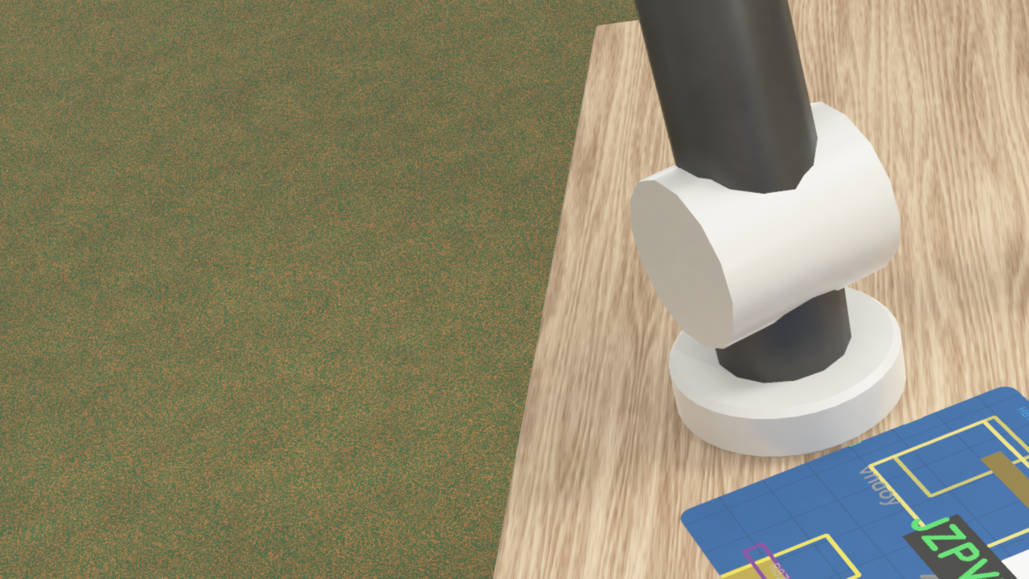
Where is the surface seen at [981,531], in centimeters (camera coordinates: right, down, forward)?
(24.8, 12.9, 109.1)

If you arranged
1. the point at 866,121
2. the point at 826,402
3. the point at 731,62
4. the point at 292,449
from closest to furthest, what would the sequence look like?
1. the point at 731,62
2. the point at 826,402
3. the point at 866,121
4. the point at 292,449

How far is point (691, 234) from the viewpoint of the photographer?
111.9 centimetres

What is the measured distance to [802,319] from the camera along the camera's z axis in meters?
1.159

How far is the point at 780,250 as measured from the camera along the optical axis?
111.6 centimetres

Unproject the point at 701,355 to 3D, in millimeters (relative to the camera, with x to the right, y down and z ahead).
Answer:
(111, 39, 1217)

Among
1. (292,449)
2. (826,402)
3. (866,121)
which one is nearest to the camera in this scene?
(826,402)

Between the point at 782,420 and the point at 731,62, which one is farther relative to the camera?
the point at 782,420

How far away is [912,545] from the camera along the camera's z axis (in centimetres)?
109.3

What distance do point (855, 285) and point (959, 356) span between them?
0.106 meters

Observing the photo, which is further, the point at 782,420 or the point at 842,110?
the point at 842,110

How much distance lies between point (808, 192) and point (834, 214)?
0.063 ft

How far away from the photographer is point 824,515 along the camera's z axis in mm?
1128

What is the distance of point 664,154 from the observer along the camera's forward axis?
4.926 feet

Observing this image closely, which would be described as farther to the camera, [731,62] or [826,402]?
[826,402]

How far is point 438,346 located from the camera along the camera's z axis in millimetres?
2517

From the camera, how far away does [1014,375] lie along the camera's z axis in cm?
119.7

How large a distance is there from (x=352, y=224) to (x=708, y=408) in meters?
1.678

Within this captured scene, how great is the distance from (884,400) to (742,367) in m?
0.083

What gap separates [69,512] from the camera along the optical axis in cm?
238.3

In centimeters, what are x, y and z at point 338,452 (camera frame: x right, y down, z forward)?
(-20.3, 18.8, 237.3)

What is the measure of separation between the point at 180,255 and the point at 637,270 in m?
1.565

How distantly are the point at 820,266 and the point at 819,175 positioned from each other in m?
0.050
